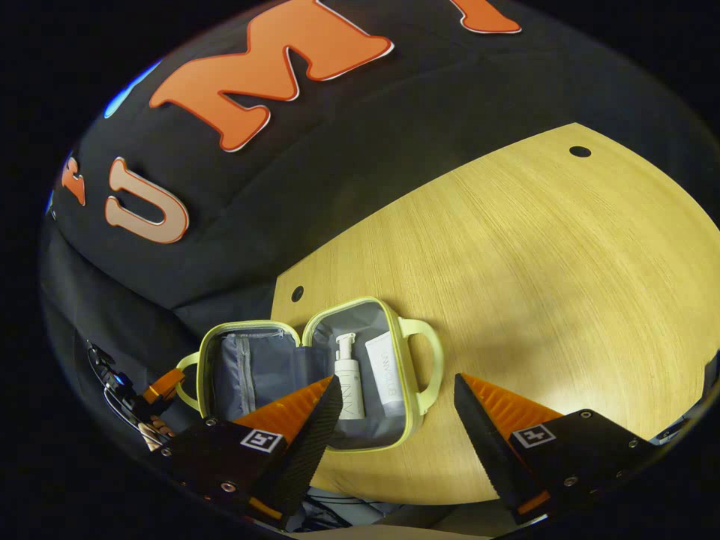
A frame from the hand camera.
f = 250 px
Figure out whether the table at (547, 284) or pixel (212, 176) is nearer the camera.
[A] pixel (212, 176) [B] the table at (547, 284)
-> [B] the table at (547, 284)
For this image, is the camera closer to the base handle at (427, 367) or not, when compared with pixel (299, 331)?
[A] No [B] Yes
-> [B] Yes
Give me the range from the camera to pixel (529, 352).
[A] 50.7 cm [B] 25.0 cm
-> [B] 25.0 cm
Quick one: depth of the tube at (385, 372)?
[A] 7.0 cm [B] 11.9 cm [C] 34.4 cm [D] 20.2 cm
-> [C] 34.4 cm
